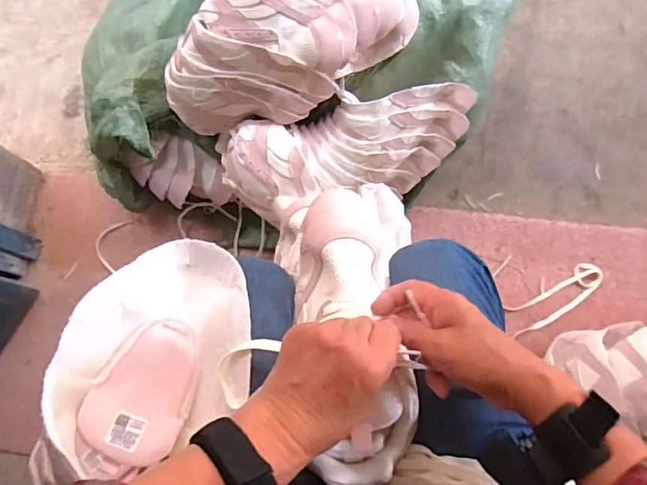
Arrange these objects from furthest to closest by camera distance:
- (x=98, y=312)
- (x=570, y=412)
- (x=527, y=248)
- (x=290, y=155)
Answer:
1. (x=527, y=248)
2. (x=290, y=155)
3. (x=98, y=312)
4. (x=570, y=412)

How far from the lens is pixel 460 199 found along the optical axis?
957 mm

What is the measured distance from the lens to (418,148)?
76.4 centimetres

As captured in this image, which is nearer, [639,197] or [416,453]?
[416,453]

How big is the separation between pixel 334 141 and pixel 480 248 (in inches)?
14.45

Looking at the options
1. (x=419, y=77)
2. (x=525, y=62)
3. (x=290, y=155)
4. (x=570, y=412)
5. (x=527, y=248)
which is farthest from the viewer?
(x=525, y=62)

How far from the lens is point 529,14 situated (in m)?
1.091

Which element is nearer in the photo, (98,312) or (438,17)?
(98,312)

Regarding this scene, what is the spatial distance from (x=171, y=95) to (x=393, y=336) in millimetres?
565

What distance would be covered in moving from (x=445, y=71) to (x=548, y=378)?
622 millimetres

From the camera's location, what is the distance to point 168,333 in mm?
447

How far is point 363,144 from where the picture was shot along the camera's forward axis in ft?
2.399

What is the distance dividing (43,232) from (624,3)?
1.364m

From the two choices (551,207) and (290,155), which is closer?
(290,155)

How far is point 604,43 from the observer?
1.046 metres

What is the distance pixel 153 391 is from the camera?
436mm

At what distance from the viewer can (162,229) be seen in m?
0.947

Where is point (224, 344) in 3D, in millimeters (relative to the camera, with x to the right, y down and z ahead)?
(-84, 87, 436)

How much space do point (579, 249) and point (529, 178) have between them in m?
0.164

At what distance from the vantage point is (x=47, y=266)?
0.949 metres

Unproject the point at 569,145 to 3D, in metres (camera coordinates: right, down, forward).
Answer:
(0.487, -0.192, 0.962)

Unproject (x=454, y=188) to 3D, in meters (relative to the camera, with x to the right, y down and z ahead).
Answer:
(0.259, -0.107, 0.970)

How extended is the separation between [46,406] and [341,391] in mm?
211
